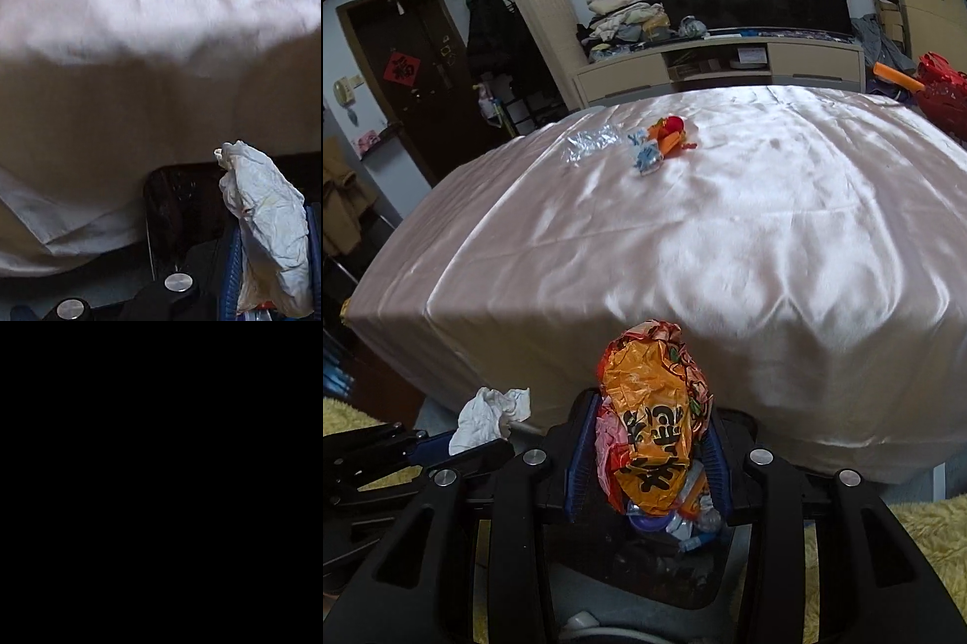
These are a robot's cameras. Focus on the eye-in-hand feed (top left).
Give me the range from the camera to the black trash bin near (172, 204). No need to be exact. Spell it out. twenty-seven centimetres
So how far away from us is the point at (262, 172) in this picture? No need to be exact. Spell it out. ten centimetres
does the camera sit more than 7.2 centimetres from the crumpled white tissue near (268, 222) yep
